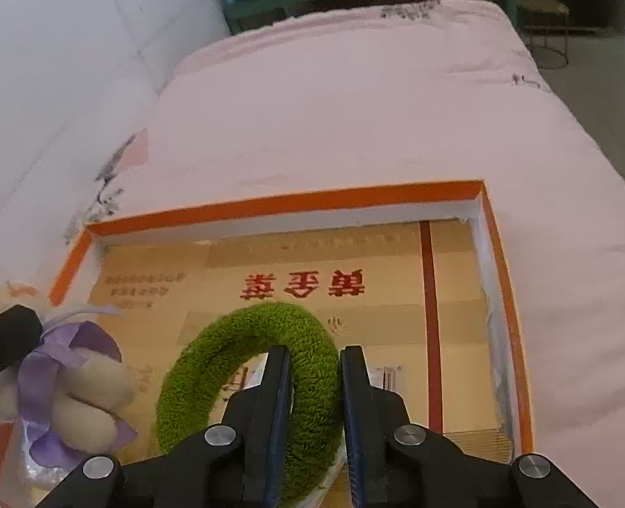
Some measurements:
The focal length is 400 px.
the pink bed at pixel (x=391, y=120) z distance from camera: 0.344 m.
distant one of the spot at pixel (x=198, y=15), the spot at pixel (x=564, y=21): The spot at pixel (x=564, y=21).
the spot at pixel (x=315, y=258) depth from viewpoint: 0.250 m.
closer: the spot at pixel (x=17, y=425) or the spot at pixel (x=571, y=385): The spot at pixel (x=571, y=385).
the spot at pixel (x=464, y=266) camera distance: 0.220 m.
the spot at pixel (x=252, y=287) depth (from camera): 0.247 m.
